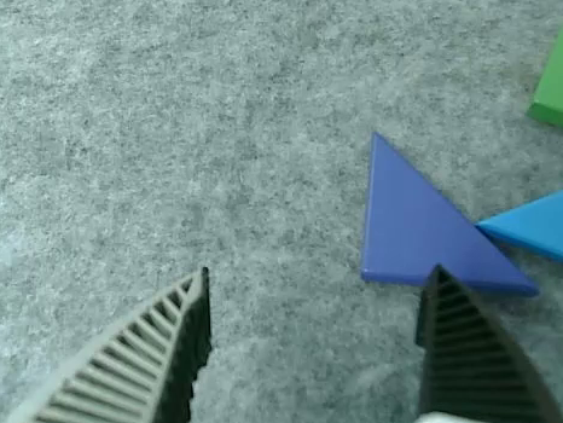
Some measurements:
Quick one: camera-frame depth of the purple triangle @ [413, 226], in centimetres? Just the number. 14.2
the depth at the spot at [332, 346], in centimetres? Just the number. 14.8
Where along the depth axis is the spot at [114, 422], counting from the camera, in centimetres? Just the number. 8.1
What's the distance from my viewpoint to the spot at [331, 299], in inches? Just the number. 6.0
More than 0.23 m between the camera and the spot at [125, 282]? nope
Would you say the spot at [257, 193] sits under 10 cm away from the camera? nope
